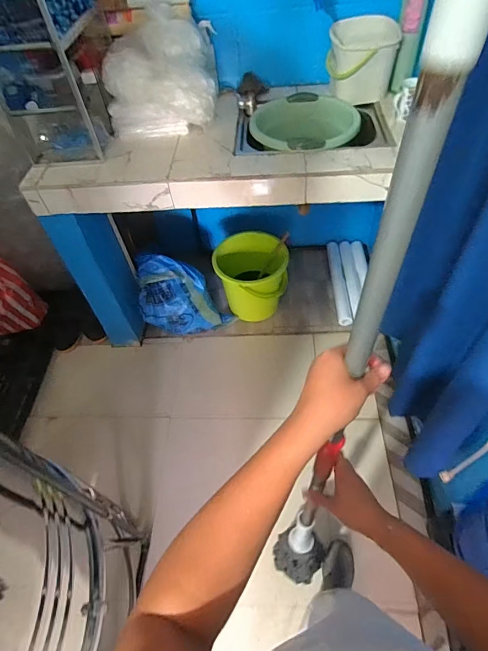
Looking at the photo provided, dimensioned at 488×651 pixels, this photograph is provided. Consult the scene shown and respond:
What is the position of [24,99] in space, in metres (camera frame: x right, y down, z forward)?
(-0.628, -0.647, 1.108)

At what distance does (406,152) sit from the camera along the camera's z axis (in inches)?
9.24

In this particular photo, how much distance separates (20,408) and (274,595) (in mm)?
1214

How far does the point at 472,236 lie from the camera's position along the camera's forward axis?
0.787 metres

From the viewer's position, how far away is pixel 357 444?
143.3 cm

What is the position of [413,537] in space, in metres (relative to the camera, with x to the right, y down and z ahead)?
(0.209, 0.261, 0.478)

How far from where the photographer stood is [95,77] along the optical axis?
3.909 ft

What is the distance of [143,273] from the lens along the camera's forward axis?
156.7cm

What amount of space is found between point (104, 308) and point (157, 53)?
897 millimetres

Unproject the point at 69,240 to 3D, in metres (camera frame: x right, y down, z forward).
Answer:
(-0.595, -0.293, 1.327)

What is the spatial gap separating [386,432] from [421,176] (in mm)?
1362

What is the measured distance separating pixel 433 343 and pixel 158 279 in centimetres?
102.1

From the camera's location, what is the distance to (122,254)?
1554 mm

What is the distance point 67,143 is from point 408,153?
1.266 metres

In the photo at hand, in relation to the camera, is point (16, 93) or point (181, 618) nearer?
point (181, 618)

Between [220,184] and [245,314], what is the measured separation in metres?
0.723

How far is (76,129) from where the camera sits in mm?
1182

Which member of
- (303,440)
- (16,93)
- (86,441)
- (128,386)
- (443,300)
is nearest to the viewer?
(303,440)

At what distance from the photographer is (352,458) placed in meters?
1.420

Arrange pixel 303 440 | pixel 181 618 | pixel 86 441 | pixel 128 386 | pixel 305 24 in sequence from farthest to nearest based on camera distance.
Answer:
pixel 128 386 → pixel 86 441 → pixel 305 24 → pixel 303 440 → pixel 181 618

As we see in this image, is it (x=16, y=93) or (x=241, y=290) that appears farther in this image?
(x=241, y=290)

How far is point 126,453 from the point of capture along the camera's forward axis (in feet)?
4.850
